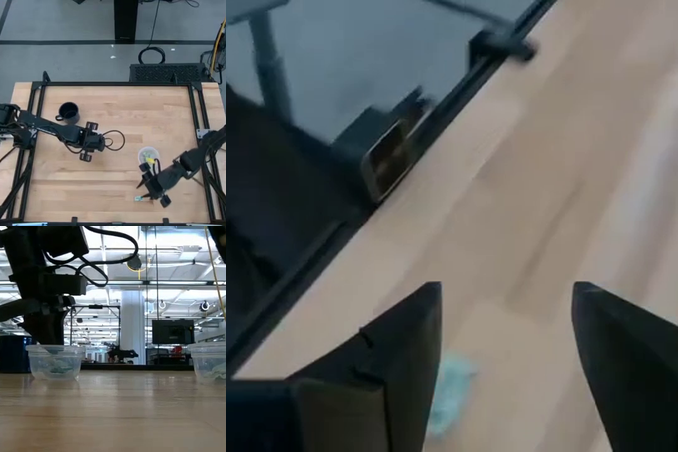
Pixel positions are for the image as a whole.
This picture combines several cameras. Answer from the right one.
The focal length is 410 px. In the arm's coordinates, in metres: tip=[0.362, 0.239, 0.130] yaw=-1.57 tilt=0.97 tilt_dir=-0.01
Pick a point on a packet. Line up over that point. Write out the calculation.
Packet: pixel (453, 382)
Spot straight below the gripper: (484, 403)
Error right in the picture ≈ -0.016 m
Error up in the picture ≈ 0.010 m
Picture right, in the arm's axes = (cos(yaw), sin(yaw)) = (cos(-1.57), sin(-1.57)) = (0.001, -1.000)
Picture up, in the arm's axes = (-sin(yaw), cos(yaw)) = (1.000, 0.001)
Move = error right * picture right + error up * picture up = -0.016 * (0.001, -1.000) + 0.010 * (1.000, 0.001) = (0.010, 0.016) m
Goal = tip + move = (0.362, 0.239) + (0.010, 0.016) = (0.372, 0.255) m
Length of the move = sqrt(0.010^2 + 0.016^2) = 0.019 m
Lined up already (within 0.02 m)? 0.019 < 0.02, so yes
